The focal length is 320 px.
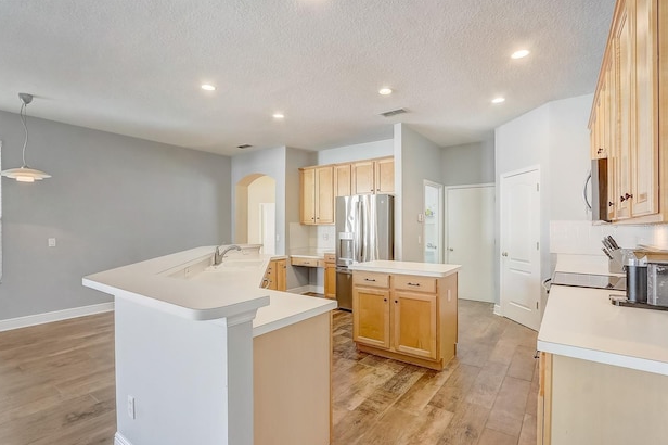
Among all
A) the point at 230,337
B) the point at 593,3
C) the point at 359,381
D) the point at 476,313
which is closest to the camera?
the point at 230,337

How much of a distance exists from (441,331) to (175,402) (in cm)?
226

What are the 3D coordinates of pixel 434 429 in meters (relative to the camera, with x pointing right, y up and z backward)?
(0.65, -1.34, -2.03)

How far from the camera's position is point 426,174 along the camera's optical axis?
17.1 feet

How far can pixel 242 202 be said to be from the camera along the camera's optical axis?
6800 mm

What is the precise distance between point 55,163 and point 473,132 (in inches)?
238

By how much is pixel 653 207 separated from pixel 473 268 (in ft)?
15.5

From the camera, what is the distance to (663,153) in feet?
3.49

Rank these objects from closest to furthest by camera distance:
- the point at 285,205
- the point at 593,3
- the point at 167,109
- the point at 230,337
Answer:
the point at 230,337 → the point at 593,3 → the point at 167,109 → the point at 285,205

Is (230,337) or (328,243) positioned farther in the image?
(328,243)

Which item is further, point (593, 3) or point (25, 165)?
point (25, 165)

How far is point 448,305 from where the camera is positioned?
3.01m

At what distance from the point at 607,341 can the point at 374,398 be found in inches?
67.5

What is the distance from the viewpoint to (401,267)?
3.07 metres

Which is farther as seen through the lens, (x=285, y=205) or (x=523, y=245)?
(x=285, y=205)

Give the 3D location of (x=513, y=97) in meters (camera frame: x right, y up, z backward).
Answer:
(2.00, 1.39, -3.54)

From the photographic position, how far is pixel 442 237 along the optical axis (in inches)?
229

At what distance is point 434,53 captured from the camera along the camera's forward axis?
2624 mm

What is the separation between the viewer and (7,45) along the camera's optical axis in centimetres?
247

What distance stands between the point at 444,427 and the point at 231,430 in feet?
5.17

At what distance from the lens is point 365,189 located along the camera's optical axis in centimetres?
523

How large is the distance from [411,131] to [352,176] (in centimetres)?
121

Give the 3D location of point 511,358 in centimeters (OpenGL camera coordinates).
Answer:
(175, -135, -312)
